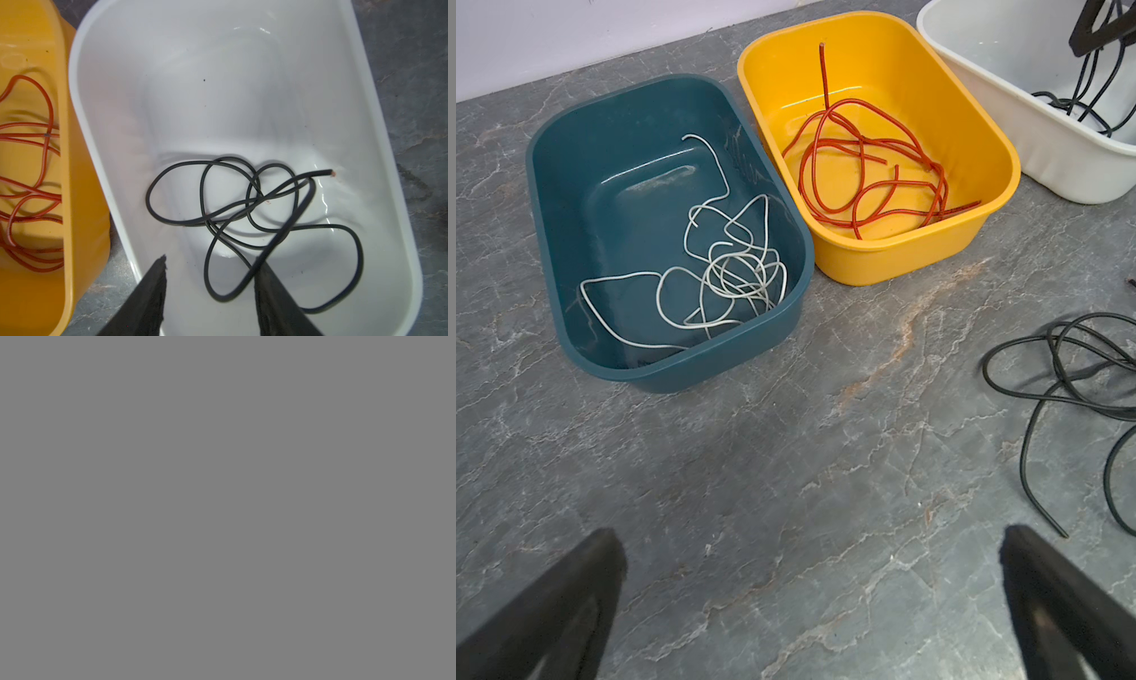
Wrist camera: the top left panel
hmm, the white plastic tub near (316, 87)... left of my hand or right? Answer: For the white plastic tub near (316, 87), it's right.
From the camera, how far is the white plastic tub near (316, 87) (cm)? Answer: Somewhere near 13.6 cm.
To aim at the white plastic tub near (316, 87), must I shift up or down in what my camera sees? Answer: I'd say up.
